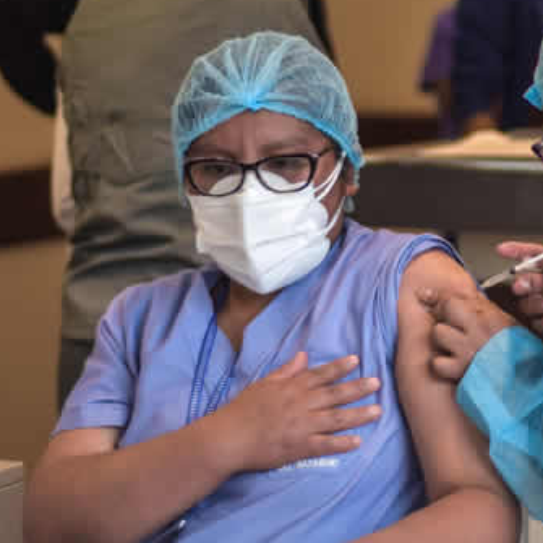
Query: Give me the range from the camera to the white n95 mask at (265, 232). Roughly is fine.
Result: 1.9 metres
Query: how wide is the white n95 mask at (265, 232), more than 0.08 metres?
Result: yes
